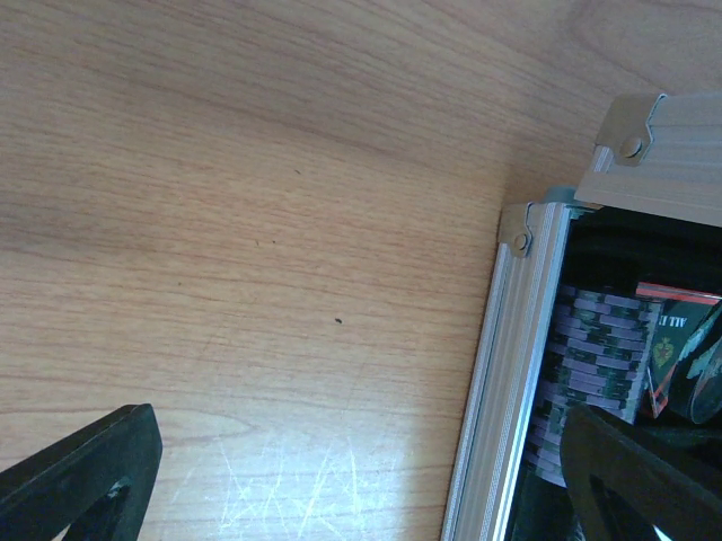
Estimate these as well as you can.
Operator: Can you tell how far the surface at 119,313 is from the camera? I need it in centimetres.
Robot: 13.4 centimetres
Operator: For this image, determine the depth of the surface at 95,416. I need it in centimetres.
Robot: 13.6 centimetres
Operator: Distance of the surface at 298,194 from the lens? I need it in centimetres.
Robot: 14.7 centimetres
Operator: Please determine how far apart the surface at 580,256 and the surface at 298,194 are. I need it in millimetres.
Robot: 103 millimetres
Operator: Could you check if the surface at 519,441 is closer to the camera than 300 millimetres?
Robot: yes
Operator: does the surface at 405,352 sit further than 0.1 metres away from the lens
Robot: yes
